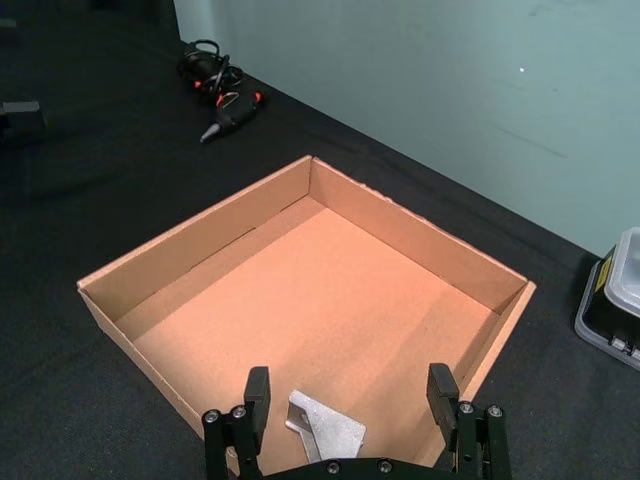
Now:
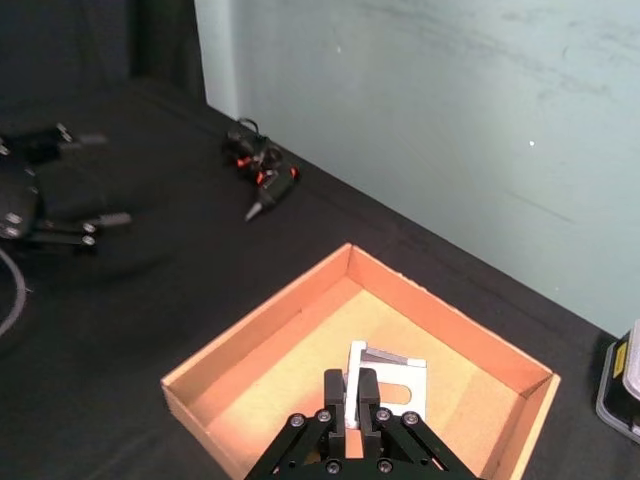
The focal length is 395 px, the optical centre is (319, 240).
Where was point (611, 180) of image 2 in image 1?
[606, 104]
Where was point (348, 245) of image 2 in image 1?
[308, 157]
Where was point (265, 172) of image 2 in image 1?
[225, 94]
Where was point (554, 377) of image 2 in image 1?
[529, 285]
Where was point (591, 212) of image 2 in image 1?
[584, 143]
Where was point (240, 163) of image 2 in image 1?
[197, 84]
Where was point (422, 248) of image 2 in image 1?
[395, 170]
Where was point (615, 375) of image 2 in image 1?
[597, 288]
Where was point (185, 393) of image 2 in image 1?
[111, 303]
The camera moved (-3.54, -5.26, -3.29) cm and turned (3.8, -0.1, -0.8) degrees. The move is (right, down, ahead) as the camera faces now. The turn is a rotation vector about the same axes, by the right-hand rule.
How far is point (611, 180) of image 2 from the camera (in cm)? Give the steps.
Same point in image 1: (606, 104)
Lens distortion: small
Corrected for the turn = (606, 104) rotated by (-3.8, 0.1, 0.8) degrees = (603, 136)
Shift in y = 136 - 180 = -44 px
Pixels from centre = 136 - 240 = -104 px
Depth = (focal length · move down - pixels from centre · move ahead) / shift = (395 · (-5.26) - (-104) · (-3.29)) / (-44) = (-2077.7 - 342.16) / (-44) = -2419.86 / (-44) = 55.0 cm
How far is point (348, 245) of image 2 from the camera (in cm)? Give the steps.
Same point in image 1: (308, 157)
Lens distortion: small
Corrected for the turn = (308, 157) rotated by (-3.8, 0.1, 0.8) degrees = (310, 184)
Shift in y = 184 - 245 = -61 px
Pixels from centre = 184 - 240 = -56 px
Depth = (focal length · move down - pixels from centre · move ahead) / shift = (395 · (-5.26) - (-56) · (-3.29)) / (-61) = (-2077.7 - 184.24) / (-61) = -2261.94 / (-61) = 37.1 cm
